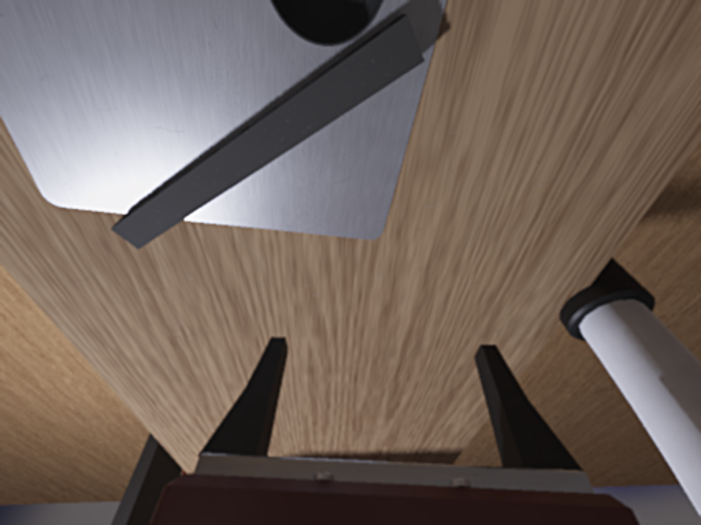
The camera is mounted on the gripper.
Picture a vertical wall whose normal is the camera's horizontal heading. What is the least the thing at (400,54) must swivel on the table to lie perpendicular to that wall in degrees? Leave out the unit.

61

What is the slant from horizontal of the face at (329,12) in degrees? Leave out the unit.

0

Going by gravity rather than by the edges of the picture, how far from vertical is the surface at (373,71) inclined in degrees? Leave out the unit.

90

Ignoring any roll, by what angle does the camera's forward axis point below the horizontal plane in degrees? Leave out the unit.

50

